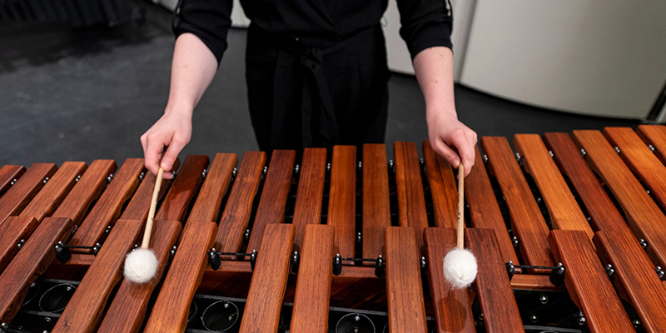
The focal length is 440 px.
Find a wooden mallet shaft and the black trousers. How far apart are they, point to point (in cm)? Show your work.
Wooden mallet shaft: pixel (460, 206), depth ≈ 70.7 cm
Black trousers: pixel (317, 91), depth ≈ 99.3 cm
Difference in the image plane ≈ 33.6 cm
Depth difference = 99.3 − 70.7 = 28.6 cm
Total distance = √(difference in the image plane² + depth difference²) = √(33.6² + 28.6²) = 44.1 cm
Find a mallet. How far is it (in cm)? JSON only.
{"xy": [459, 253], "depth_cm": 61.6}
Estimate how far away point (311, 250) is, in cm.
67.9
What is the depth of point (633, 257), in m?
0.659
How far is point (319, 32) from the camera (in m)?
0.939
